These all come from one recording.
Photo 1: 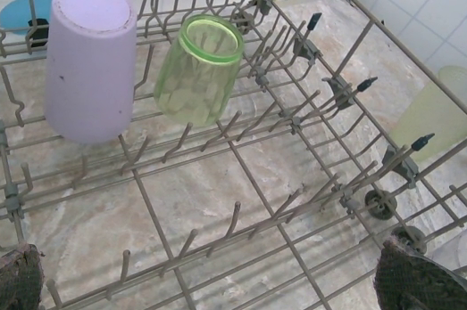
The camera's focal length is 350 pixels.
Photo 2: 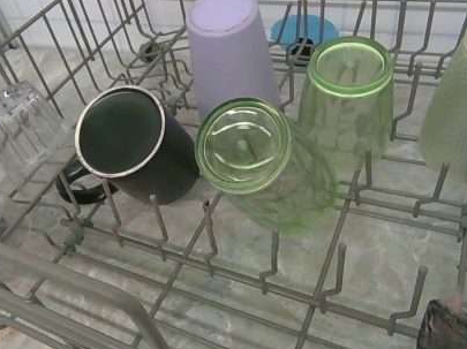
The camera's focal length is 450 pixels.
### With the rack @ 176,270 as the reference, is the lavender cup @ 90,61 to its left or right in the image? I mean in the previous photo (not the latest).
Left.

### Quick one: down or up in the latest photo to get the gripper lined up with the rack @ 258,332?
Down.

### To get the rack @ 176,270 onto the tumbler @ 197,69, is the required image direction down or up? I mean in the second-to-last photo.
Up.

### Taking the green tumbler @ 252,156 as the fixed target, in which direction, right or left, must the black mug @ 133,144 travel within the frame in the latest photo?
Right.

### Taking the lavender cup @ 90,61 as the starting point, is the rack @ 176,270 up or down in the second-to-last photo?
Down.

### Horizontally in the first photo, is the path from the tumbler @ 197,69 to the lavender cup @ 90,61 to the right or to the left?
Left.

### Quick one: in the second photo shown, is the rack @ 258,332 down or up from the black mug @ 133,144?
Down.

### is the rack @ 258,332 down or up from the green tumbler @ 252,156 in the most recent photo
Down.

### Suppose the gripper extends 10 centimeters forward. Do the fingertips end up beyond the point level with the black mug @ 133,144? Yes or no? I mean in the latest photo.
No.

